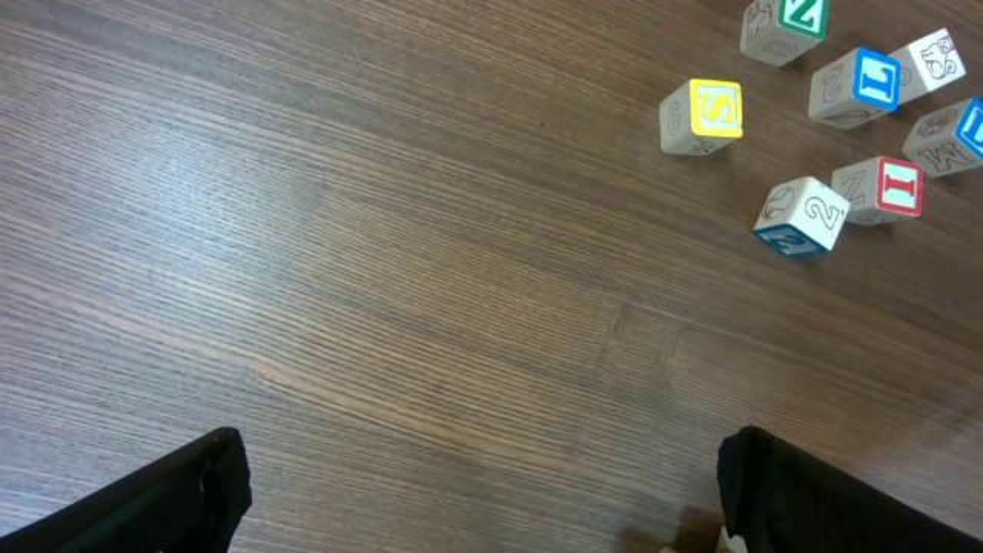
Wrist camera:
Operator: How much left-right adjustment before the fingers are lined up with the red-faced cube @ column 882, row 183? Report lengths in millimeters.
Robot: Right: 214 millimeters.
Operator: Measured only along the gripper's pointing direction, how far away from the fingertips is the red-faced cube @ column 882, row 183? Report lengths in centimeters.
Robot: 19.6 centimeters.
